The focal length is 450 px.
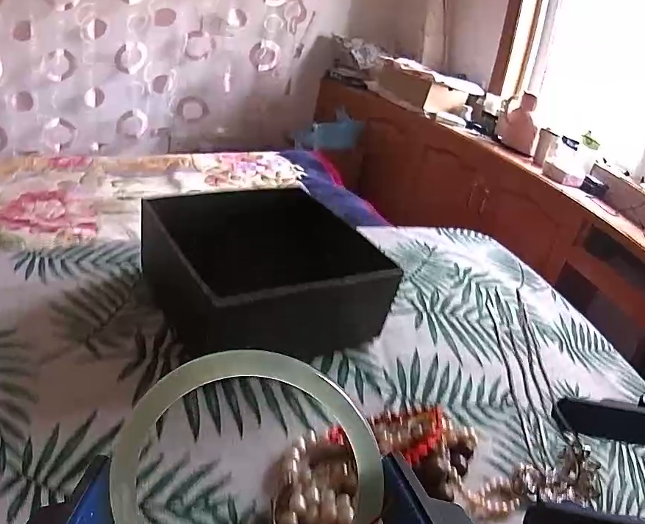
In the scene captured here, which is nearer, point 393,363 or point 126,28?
point 393,363

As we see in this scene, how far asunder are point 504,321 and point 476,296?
0.119 ft

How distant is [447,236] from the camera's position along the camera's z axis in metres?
0.504

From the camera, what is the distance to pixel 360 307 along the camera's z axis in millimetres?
269

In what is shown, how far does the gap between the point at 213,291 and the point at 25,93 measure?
6.106 feet

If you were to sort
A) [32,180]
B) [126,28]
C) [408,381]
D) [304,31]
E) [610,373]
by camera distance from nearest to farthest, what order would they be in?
[408,381] < [610,373] < [32,180] < [126,28] < [304,31]

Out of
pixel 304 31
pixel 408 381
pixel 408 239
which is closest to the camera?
pixel 408 381

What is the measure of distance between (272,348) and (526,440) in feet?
0.573

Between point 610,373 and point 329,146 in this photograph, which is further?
point 329,146

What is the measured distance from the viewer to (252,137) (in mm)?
2203

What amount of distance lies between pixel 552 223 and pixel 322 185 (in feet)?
2.422

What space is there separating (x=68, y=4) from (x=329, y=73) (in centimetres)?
132.2

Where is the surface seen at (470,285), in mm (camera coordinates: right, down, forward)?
(141, 18, 417)

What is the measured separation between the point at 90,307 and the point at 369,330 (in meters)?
0.182

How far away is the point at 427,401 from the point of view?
0.266 m

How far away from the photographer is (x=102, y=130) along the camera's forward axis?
182.5 centimetres

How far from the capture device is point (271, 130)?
2233 mm

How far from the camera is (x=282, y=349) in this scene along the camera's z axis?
25.1cm

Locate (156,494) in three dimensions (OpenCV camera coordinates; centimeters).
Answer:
(-7.2, 10.1, 17.0)

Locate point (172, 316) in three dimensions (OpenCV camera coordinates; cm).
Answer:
(-9.0, 3.2, 26.0)

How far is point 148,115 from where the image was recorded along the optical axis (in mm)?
1907

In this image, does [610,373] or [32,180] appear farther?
[32,180]

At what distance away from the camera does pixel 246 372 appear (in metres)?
0.112
